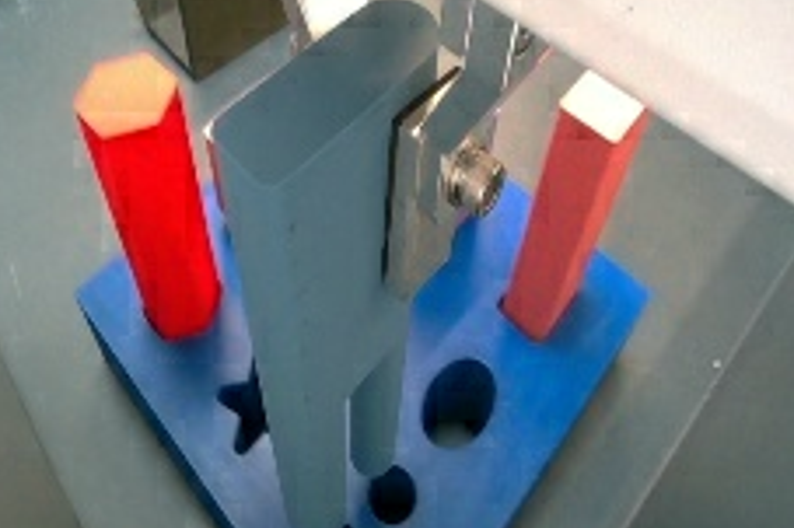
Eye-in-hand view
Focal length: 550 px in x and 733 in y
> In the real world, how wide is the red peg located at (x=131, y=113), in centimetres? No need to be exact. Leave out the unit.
4
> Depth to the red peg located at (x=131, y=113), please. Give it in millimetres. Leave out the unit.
213
